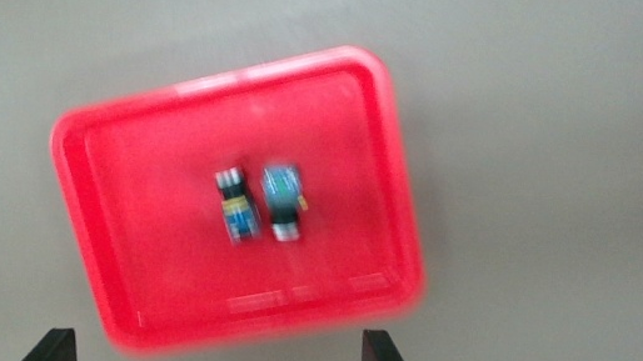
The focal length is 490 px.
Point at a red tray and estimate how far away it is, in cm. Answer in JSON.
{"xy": [138, 159], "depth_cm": 50.1}
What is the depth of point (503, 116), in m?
0.464
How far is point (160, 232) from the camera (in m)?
0.515
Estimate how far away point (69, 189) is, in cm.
47.9
